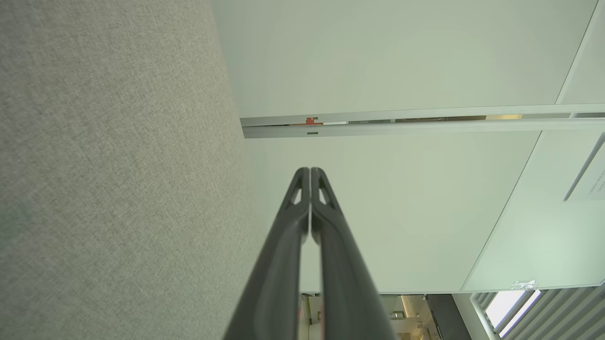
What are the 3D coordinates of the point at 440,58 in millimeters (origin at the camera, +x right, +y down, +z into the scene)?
(373, -279, 612)

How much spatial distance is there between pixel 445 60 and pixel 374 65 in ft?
0.631

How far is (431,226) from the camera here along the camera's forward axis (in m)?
0.966

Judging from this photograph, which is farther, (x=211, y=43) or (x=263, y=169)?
(x=263, y=169)

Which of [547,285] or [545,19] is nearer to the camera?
[545,19]

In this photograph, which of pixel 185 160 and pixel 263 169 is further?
pixel 263 169

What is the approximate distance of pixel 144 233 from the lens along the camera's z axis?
183 millimetres

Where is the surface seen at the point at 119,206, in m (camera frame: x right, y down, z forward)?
(-0.132, 0.032, 0.160)

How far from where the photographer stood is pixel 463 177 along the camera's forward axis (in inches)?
32.57

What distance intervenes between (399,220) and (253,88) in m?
0.768

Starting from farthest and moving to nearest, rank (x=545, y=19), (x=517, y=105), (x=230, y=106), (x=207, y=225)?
(x=517, y=105), (x=545, y=19), (x=230, y=106), (x=207, y=225)

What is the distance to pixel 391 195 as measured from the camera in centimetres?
88.3

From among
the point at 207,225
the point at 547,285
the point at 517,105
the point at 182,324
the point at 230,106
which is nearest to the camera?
the point at 182,324

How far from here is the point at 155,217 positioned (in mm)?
194

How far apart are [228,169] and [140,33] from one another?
20.1 centimetres

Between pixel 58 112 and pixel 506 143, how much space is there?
103.4cm

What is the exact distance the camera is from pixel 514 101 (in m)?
0.663

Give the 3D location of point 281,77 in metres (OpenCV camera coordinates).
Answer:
(-0.060, -0.244, 0.662)

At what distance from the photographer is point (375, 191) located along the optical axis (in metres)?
0.875

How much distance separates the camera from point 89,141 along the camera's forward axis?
0.140 m

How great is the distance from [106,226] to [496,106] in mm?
915

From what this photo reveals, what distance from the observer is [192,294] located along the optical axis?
242 mm

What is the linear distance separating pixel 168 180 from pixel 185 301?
127 millimetres
